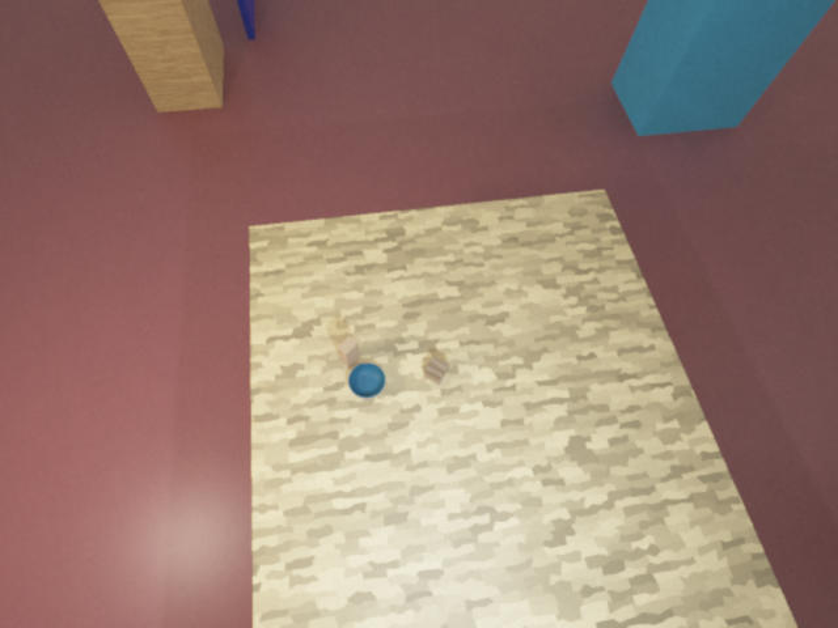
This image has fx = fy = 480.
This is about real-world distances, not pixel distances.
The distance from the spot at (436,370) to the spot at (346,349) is 21 cm.
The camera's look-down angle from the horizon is 63°.
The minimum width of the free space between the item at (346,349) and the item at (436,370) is 16 cm.
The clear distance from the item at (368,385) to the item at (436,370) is 9 cm.
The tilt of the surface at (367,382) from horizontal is 0°.
